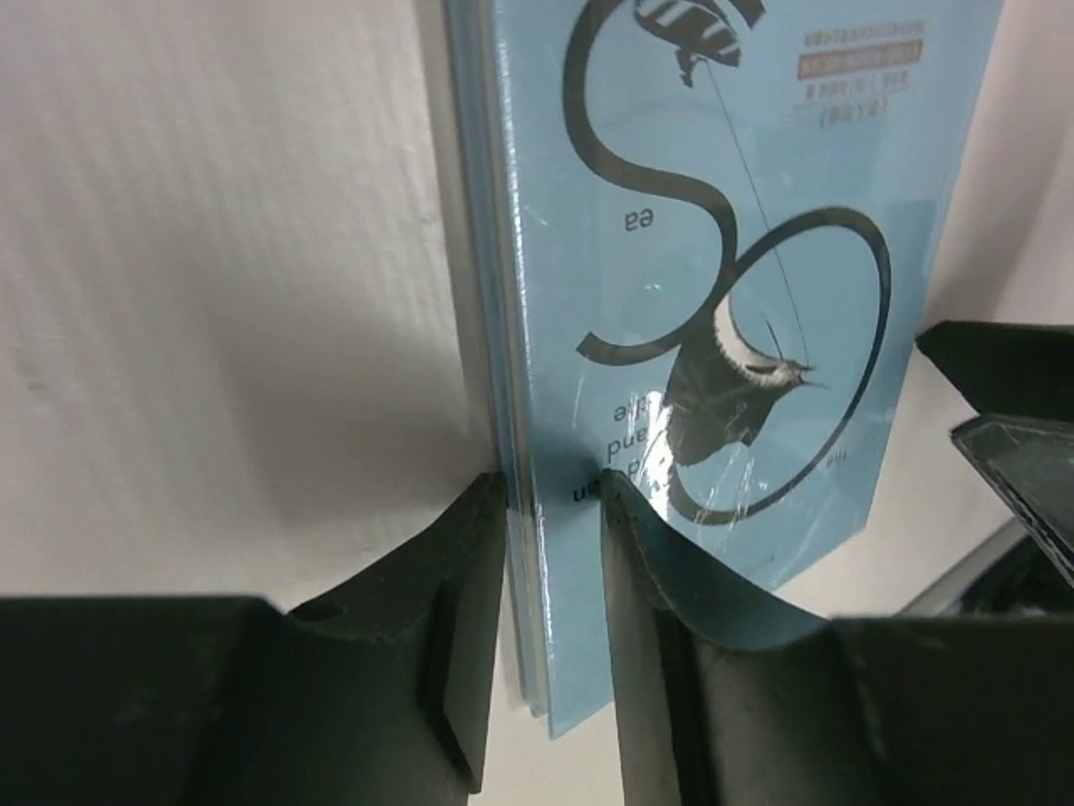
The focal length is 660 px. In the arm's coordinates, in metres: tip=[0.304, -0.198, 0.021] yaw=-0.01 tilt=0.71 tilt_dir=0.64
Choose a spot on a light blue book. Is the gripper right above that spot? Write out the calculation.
Light blue book: pixel (710, 183)
Where the gripper would land: (549, 488)
Gap right in the picture ≈ 0.040 m
Gap up in the picture ≈ 0.063 m
Picture right, in the arm's axes = (cos(yaw), sin(yaw)) = (cos(-0.01), sin(-0.01)) = (1.000, -0.010)
Picture up, in the arm's axes = (-sin(yaw), cos(yaw)) = (0.010, 1.000)
Move = gap right × picture right + gap up × picture up = 0.040 × (1.000, -0.010) + 0.063 × (0.010, 1.000) = (0.041, 0.063) m
New position = tip + move = (0.304, -0.198) + (0.041, 0.063) = (0.345, -0.135) m
Length of the move = √(0.041² + 0.063²) = 0.075 m
Lined up (within 0.02 m)? 0.075 ≥ 0.02, so no
